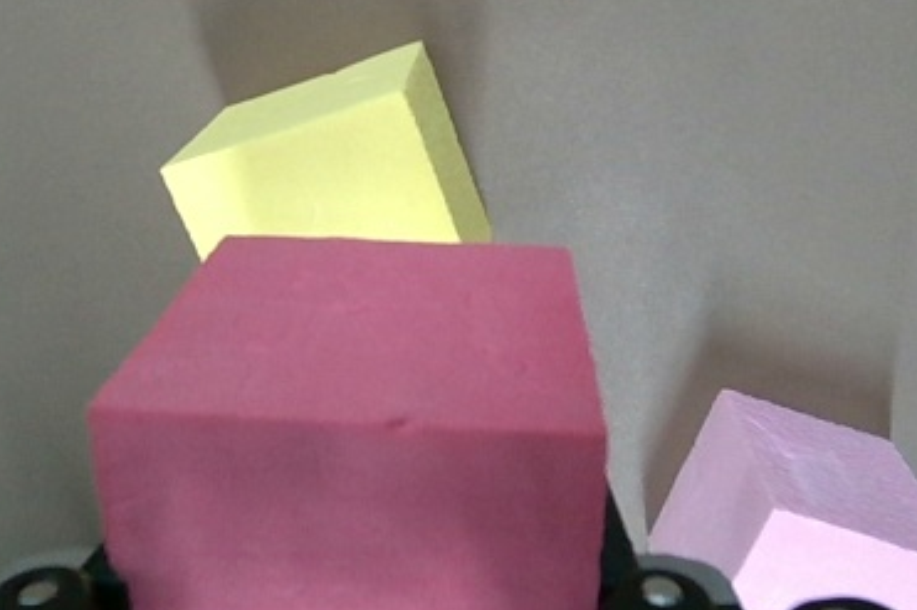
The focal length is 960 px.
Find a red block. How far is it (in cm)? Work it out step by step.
Pixel: (349, 440)
Edges: (102, 496), (604, 496)
Apparent size = 604 - 102 = 502 px
True size ~ 6.0 cm
Distance from the camera = focal length * true size / apparent size = 960 * 6.0 / 502 = 11.5 cm
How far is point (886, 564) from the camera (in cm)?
25.1
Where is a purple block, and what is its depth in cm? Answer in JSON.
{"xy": [799, 507], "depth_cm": 25.3}
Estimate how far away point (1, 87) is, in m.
0.284
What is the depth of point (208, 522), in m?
0.115
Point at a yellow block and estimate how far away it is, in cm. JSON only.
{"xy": [349, 151], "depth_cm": 22.3}
